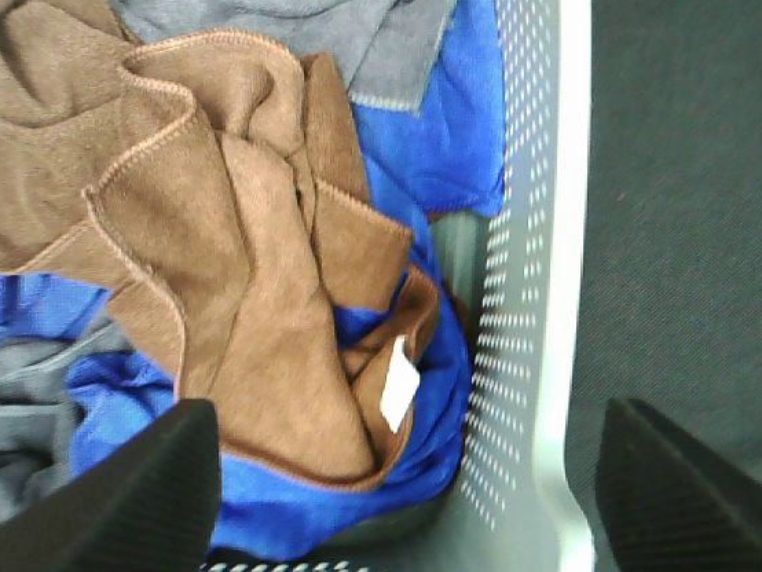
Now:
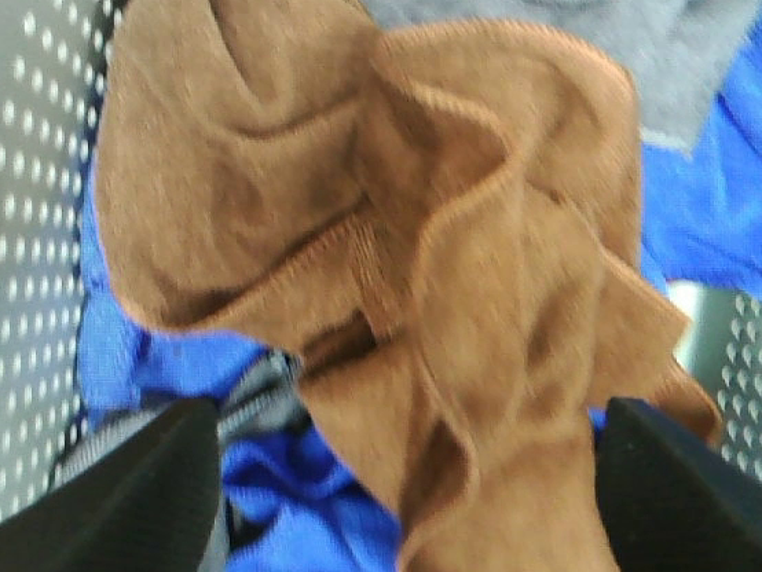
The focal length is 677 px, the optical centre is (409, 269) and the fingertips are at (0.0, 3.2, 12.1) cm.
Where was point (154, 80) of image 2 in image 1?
out of view
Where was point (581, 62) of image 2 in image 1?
[262, 50]
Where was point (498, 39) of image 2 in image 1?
[215, 42]
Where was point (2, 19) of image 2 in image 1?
out of view
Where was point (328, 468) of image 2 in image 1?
[142, 368]
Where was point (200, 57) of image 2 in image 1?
out of view
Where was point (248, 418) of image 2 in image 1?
[91, 344]
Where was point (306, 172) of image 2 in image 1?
[81, 149]
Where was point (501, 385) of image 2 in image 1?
[208, 270]
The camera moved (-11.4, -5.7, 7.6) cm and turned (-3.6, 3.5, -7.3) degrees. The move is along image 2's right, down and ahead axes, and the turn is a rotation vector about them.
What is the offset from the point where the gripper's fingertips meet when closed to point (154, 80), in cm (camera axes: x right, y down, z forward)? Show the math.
In image 1: out of view, so can't triangulate
Estimated depth ~ 18.2 cm
Right of the camera = (x - centre x) * depth / focal length = (154 - 409) * 18.2 / 677 = -6.9 cm
Down from the camera = (y - centre y) * depth / focal length = (80 - 269) * 18.2 / 677 = -5.1 cm
From the fingertips = (right, down, depth) - fingertips = (-6.9, -5.1, 18.2) - (0.0, 3.2, 12.1) = (-6.9, -8.3, 6.1) cm
Between the fingers? no
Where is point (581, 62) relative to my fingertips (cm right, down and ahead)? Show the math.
In image 1: (262, 50)
Lens distortion: small
Corrected for the turn = (262, 50) rotated by (3.6, -3.5, 7.3) degrees = (247, -22)
Parallax in x = 247 - 581 = -334 px
Pixels from centre = 247 - 409 = -162 px
Depth = (focal length * move right - pixels from centre * move ahead) / parallax = (677 * (-11.4) - (-162) * 7.6) / (-334) = (-7717.8 - (-1231.2)) / (-334) = -6486.6 / (-334) = 19.4 cm
Right of the camera = (x - centre x) * depth / focal length = (581 - 409) * 19.4 / 677 = 4.9 cm
Down from the camera = (y - centre y) * depth / focal length = (62 - 269) * 19.4 / 677 = -5.9 cm
From the fingertips = (right, down, depth) - fingertips = (4.9, -5.9, 19.4) - (0.0, 3.2, 12.1) = (4.9, -9.1, 7.3) cm
Between the fingers? no
